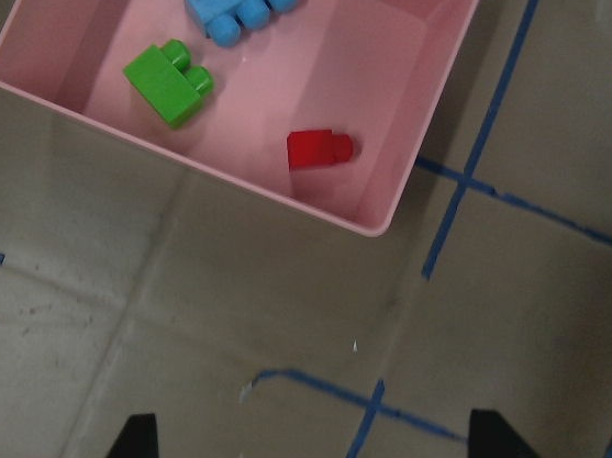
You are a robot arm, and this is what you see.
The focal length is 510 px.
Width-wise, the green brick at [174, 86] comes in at 6.7 centimetres.
